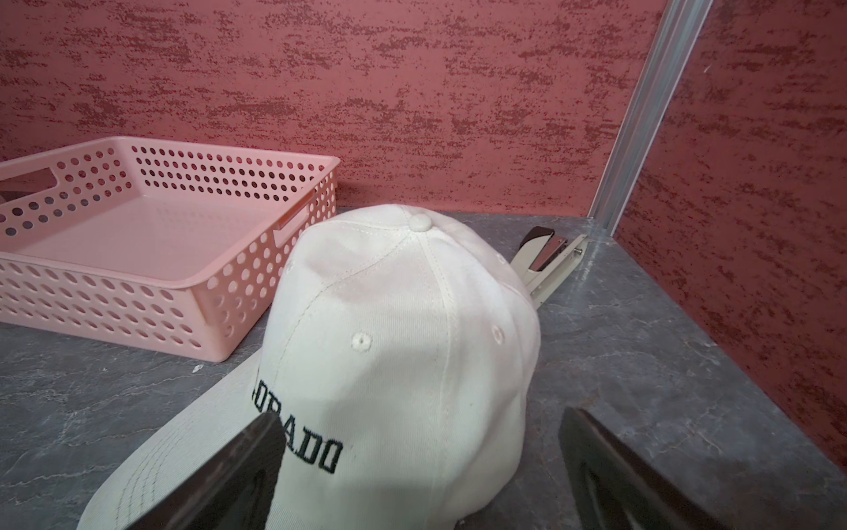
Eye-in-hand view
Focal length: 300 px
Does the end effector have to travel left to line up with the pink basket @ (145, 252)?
yes
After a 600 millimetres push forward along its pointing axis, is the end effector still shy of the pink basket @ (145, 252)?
no
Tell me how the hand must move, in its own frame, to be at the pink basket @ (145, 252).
left: 309 millimetres, down: 55 millimetres, forward: 236 millimetres
